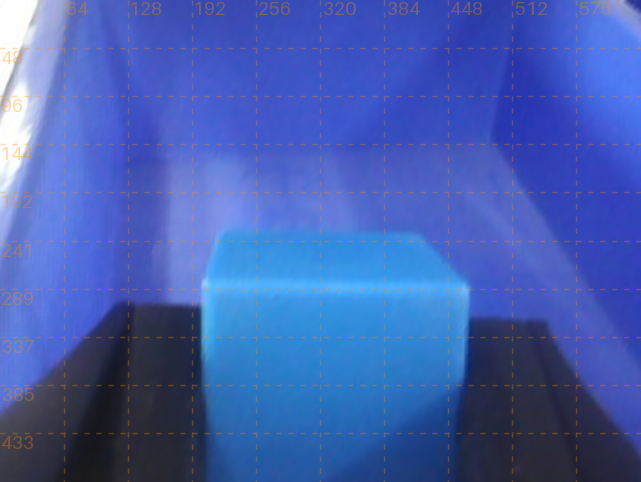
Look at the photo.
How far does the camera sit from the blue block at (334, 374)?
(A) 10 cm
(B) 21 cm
(A)
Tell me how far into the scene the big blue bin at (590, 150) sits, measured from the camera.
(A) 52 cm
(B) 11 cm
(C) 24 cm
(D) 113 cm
(A)
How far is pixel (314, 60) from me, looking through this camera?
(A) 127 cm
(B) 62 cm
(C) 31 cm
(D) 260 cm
(B)
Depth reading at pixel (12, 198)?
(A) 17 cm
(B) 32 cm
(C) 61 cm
(B)
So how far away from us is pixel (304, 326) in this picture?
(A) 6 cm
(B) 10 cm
(B)
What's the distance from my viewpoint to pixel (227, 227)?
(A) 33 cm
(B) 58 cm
(B)
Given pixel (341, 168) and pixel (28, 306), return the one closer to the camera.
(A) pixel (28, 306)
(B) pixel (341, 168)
(A)
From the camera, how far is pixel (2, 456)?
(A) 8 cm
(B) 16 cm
(A)
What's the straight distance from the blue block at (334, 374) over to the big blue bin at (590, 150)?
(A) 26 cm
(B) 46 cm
(B)
